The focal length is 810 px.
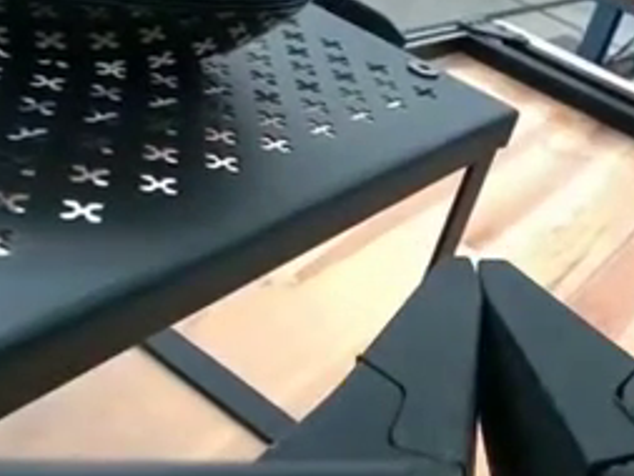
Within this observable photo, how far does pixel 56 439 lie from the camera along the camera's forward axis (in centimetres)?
28.9

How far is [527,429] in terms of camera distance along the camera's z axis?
7.8 cm

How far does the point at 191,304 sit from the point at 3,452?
0.174 m

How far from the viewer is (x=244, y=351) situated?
1.132 feet

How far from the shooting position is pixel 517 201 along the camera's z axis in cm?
53.0

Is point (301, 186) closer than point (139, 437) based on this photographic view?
Yes

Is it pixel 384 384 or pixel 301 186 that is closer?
pixel 384 384

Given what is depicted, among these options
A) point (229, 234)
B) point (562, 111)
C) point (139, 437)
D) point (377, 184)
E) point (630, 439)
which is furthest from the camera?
point (562, 111)

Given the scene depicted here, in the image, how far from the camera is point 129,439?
29.6 cm

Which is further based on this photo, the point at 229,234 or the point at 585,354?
the point at 229,234

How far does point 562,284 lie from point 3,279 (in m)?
0.387

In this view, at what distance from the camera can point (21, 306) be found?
0.376 ft

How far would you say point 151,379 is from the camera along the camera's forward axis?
0.321m

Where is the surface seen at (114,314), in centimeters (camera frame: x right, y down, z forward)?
(-2.9, 1.1, 12.2)

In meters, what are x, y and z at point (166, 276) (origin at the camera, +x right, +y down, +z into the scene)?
(-0.022, 0.006, 0.129)

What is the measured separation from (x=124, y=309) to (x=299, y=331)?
0.244m

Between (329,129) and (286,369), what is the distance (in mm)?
179

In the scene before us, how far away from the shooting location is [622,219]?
55.1 centimetres

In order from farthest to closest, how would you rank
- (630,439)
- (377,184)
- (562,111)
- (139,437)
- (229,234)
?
(562,111) > (139,437) > (377,184) > (229,234) > (630,439)

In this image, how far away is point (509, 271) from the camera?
0.332 feet

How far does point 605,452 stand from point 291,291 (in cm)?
32.8

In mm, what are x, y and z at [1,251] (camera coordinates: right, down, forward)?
(-44, 2, 121)

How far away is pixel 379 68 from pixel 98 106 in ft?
0.284
